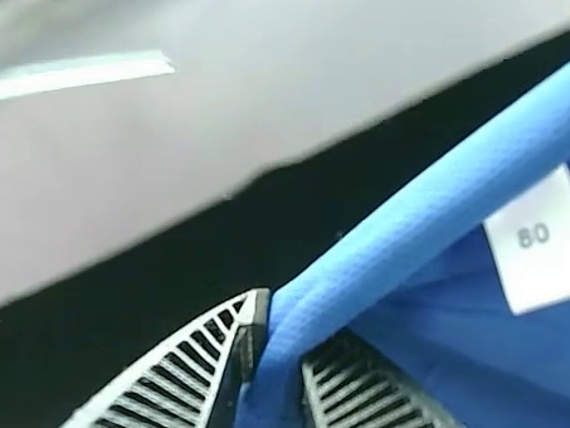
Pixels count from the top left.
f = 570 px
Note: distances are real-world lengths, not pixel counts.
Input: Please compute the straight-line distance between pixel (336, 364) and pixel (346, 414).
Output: They're about 0.013 metres apart.
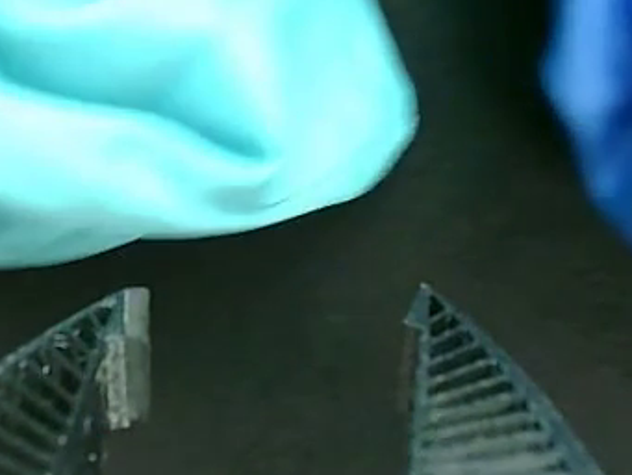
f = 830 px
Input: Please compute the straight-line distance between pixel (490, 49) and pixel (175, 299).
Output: They're about 0.100 metres apart.
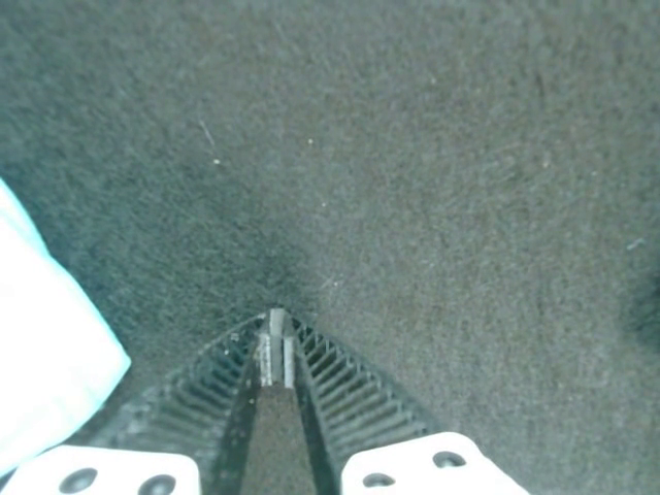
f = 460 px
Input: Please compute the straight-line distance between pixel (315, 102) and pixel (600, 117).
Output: They're about 0.088 metres apart.
